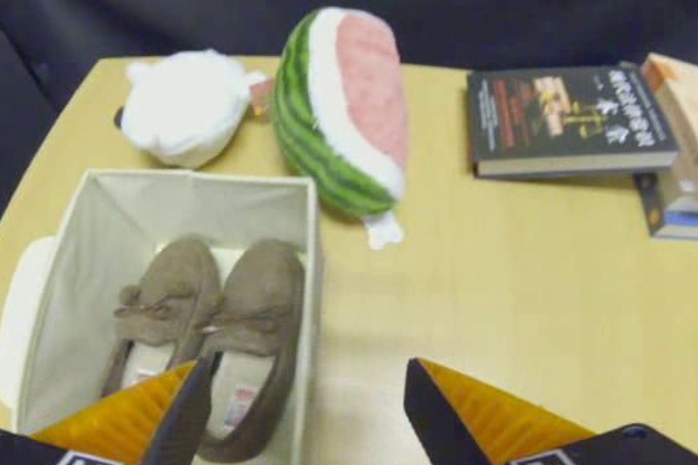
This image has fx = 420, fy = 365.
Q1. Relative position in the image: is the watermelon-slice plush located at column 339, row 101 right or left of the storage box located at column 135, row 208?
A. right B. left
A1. A

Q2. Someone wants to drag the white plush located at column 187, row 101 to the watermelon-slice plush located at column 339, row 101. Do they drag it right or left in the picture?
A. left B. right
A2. B

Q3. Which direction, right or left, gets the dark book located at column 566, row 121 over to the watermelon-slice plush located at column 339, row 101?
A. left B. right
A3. A

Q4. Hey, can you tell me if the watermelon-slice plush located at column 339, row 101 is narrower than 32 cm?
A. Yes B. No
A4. A

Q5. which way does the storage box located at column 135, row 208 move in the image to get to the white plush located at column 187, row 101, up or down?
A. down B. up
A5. B

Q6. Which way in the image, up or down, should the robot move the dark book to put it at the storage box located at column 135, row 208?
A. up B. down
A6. B

